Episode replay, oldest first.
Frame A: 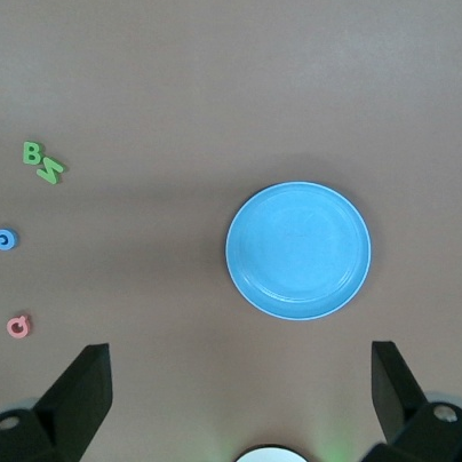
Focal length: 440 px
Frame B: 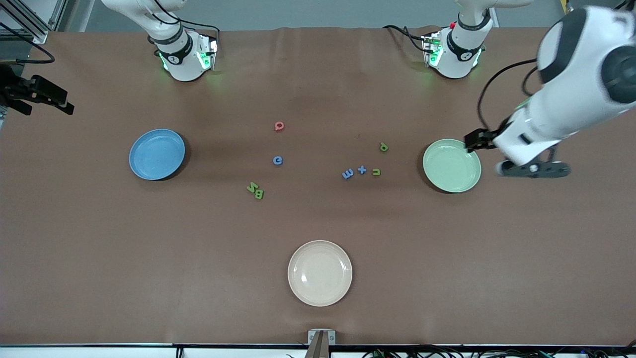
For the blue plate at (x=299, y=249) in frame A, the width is 19.9 cm.
